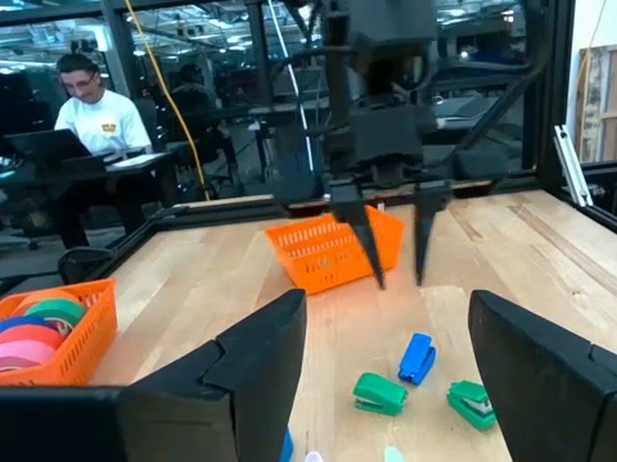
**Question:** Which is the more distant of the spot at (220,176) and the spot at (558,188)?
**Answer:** The spot at (220,176)

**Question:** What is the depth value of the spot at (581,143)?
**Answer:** 2944 millimeters

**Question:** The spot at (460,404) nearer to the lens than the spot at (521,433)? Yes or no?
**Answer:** No

